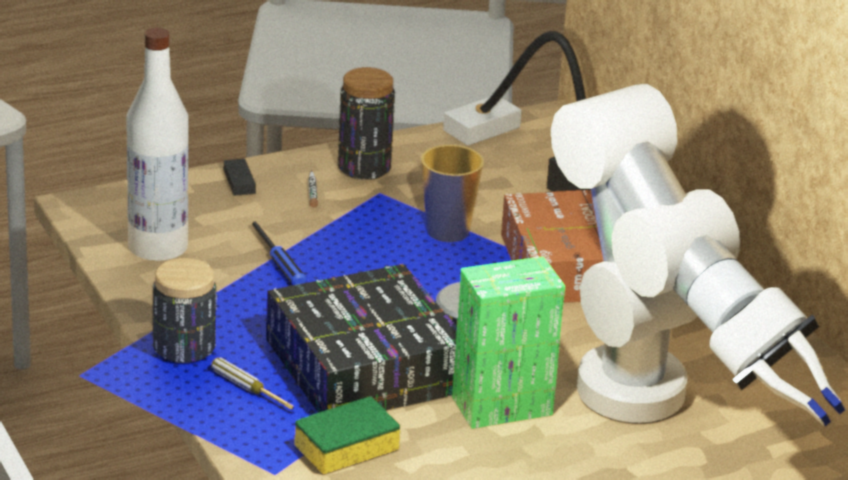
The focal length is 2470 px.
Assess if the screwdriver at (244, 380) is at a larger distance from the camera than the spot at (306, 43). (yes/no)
No.
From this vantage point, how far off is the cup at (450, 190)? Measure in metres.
3.15
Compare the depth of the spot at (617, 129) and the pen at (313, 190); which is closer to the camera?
spot at (617, 129)
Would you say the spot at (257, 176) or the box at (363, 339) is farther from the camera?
spot at (257, 176)
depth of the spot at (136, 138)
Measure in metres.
3.04
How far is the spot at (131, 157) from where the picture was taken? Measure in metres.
3.07
